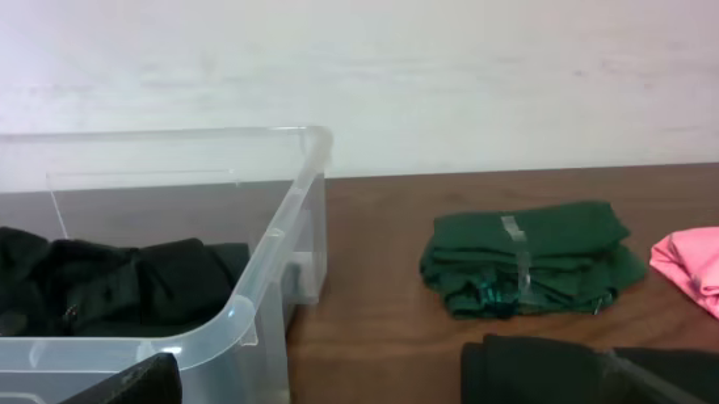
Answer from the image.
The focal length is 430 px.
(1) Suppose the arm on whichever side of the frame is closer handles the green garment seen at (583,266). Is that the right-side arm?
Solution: yes
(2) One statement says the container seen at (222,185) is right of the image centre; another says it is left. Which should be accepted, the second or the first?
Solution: the second
